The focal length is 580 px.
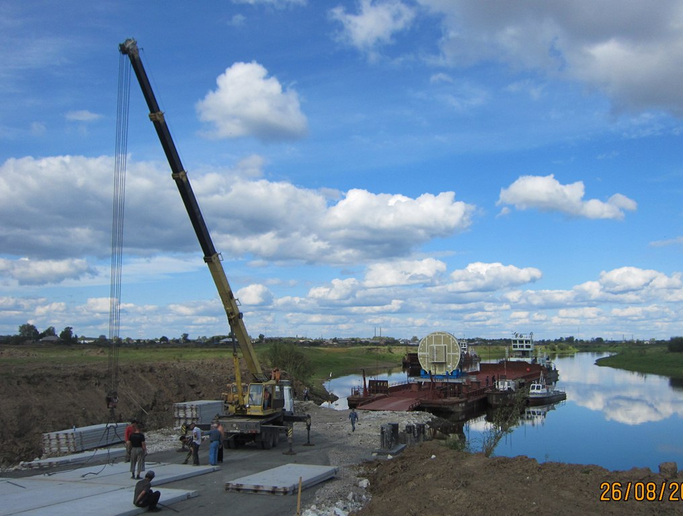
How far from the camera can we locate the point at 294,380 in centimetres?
5650

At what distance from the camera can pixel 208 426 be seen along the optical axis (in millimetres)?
28672

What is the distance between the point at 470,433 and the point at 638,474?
2778cm

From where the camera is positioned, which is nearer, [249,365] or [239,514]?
[239,514]

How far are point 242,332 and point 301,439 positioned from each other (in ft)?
22.1

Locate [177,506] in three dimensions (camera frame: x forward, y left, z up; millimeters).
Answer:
(15977, 4542, -6893)

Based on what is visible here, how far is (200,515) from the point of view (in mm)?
15016

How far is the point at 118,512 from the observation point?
1452 centimetres

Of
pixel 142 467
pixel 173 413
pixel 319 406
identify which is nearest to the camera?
pixel 142 467

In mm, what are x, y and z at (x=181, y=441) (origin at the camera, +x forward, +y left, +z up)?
(25594, 7127, -8173)

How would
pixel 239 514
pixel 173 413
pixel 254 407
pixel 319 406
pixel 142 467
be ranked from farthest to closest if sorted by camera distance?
pixel 319 406 > pixel 173 413 > pixel 254 407 > pixel 142 467 > pixel 239 514

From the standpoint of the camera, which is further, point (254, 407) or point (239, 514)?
point (254, 407)

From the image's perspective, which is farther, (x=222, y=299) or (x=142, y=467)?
(x=222, y=299)

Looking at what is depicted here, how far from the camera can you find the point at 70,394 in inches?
1287

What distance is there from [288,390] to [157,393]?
1375 centimetres

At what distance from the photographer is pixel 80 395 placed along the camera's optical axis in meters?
33.1

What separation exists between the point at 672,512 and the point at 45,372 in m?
32.6

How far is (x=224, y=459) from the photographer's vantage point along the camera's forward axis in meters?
24.0

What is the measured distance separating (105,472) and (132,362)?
1196 inches

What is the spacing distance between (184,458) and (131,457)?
19.0 feet

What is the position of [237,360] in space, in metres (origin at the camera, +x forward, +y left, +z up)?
(28.53, 5.15, -5.08)

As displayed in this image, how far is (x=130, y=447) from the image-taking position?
19.5 metres

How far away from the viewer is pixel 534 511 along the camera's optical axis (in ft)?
43.6
